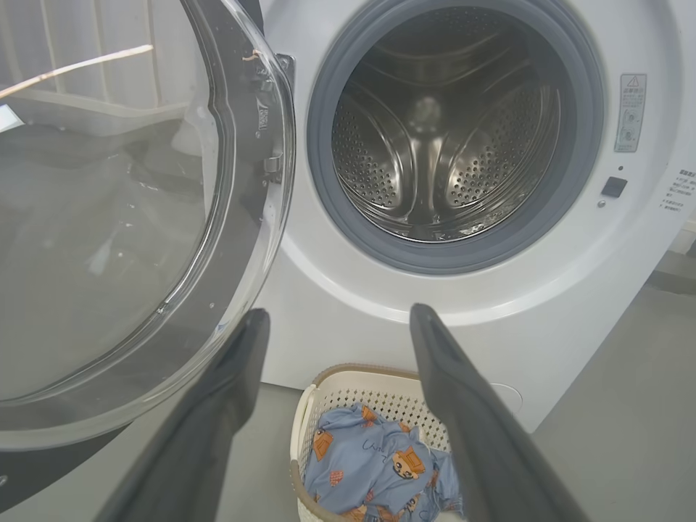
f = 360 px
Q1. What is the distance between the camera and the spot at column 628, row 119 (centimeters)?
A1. The spot at column 628, row 119 has a depth from the camera of 36 centimeters.

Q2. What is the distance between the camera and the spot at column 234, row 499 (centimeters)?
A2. The spot at column 234, row 499 has a depth from the camera of 47 centimeters.

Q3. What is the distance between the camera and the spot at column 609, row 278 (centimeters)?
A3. The spot at column 609, row 278 has a depth from the camera of 44 centimeters.

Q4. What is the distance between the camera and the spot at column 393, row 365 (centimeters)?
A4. The spot at column 393, row 365 has a depth from the camera of 55 centimeters.

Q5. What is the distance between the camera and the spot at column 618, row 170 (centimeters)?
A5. The spot at column 618, row 170 has a depth from the camera of 39 centimeters.

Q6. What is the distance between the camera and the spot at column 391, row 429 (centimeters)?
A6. The spot at column 391, row 429 has a depth from the camera of 54 centimeters.

